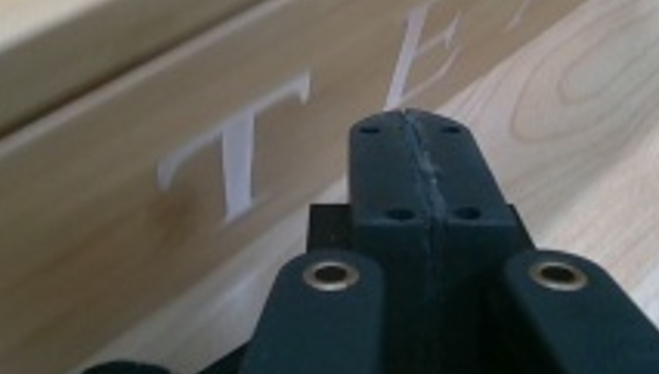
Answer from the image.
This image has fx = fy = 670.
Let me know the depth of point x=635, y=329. Roughly 63 mm from the viewpoint.
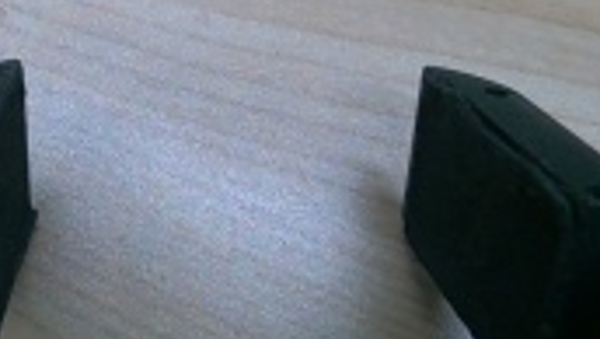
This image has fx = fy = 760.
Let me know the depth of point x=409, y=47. Roughly 127 mm from the viewpoint.
